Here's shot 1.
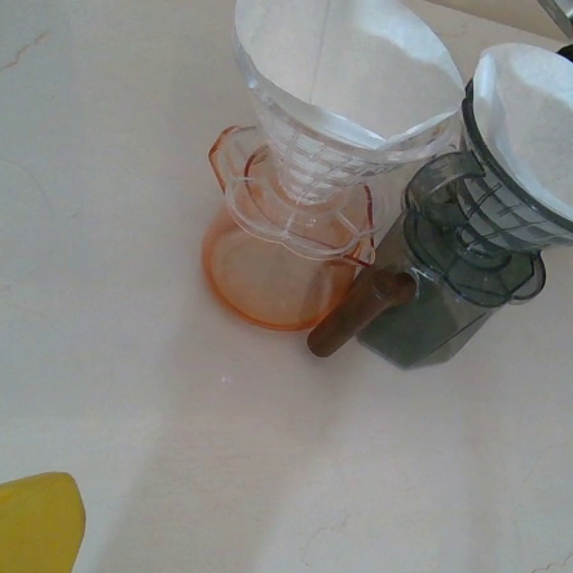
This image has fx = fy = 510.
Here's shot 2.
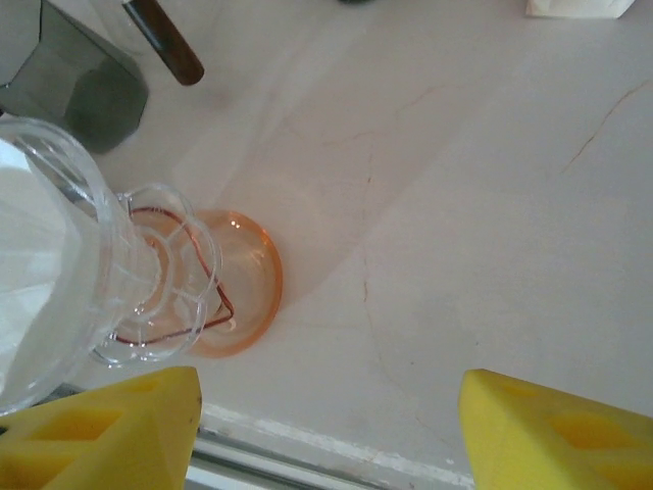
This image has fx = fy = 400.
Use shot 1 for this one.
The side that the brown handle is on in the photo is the right.
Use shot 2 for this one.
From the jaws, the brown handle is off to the left as seen in the photo.
